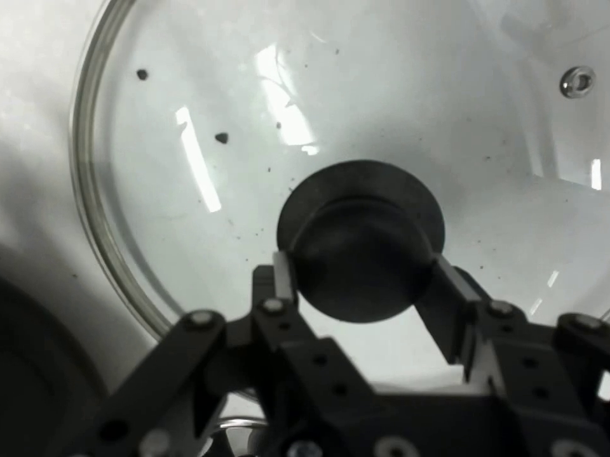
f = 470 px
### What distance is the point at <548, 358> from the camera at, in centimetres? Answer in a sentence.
That's 10.3 cm.

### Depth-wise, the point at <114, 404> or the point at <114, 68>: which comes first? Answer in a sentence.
It's the point at <114, 404>.

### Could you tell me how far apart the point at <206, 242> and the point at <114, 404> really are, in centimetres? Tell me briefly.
16.4 cm

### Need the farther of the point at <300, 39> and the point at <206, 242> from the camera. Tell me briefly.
Farther: the point at <206, 242>

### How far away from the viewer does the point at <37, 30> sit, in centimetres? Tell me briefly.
Depth: 20.4 cm.

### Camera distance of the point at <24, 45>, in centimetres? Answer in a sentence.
I'd estimate 20.7 cm.

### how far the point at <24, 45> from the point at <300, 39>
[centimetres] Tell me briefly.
Looks like 12.8 cm.

